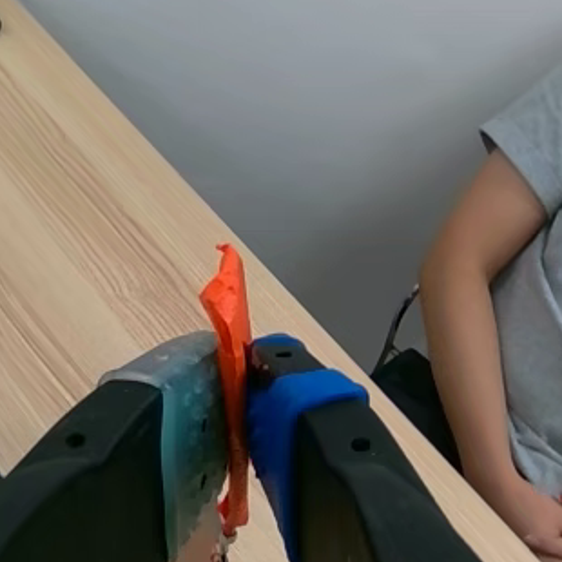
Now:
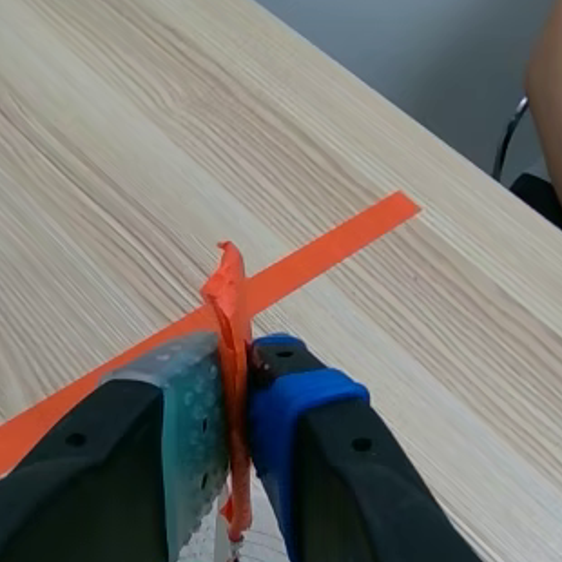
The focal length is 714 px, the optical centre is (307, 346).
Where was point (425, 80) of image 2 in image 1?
[339, 246]
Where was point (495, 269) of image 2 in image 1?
hidden
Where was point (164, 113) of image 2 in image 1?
[120, 301]
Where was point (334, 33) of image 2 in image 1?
[267, 198]
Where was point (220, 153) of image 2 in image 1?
[161, 342]
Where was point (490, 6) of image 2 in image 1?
[400, 199]
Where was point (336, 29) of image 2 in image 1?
[269, 196]
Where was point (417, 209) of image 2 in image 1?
hidden
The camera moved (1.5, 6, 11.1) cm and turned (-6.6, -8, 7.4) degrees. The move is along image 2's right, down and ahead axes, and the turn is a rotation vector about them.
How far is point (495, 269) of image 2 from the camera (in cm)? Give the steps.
Match in image 1: hidden, so can't triangulate
Depth ≈ 40.9 cm
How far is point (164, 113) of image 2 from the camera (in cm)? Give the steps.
Match in image 1: (120, 301)
Lens distortion: small
With the camera's turn undone = (120, 301) rotated by (6.6, 8, -7.4) degrees = (212, 238)
Disparity in y = 238 - 113 = 125 px
Pixels from centre = 238 - 346 = -108 px
Depth = (focal length × move down - pixels from centre × move ahead) / disparity = (714 × 6 - (-108) × 11.1) / 125 = (4284 - (-1198.8)) / 125 = 5482.8 / 125 = 43.9 cm
